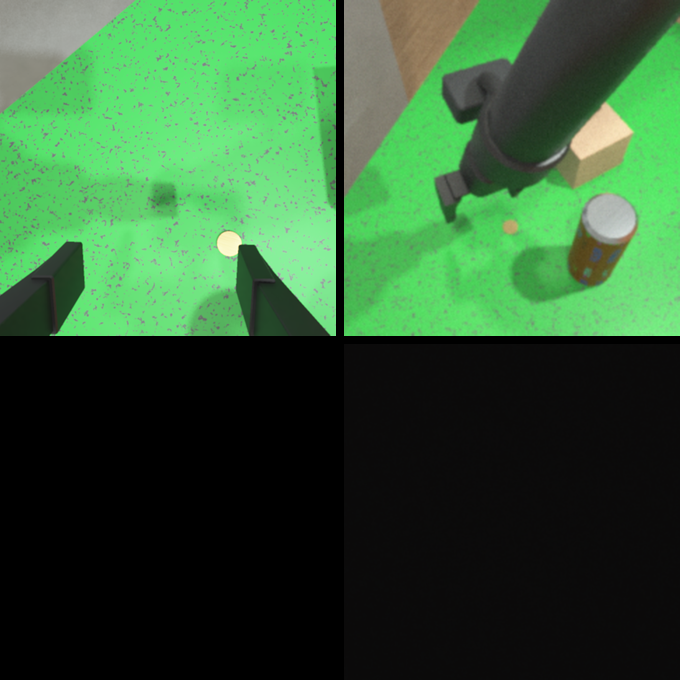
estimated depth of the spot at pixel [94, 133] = 9.0 inches
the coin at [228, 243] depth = 7.8 inches
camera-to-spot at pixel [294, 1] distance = 8.4 inches
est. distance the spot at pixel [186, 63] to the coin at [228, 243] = 6.0 inches
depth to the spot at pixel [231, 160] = 8.2 inches
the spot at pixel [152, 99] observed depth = 8.8 inches
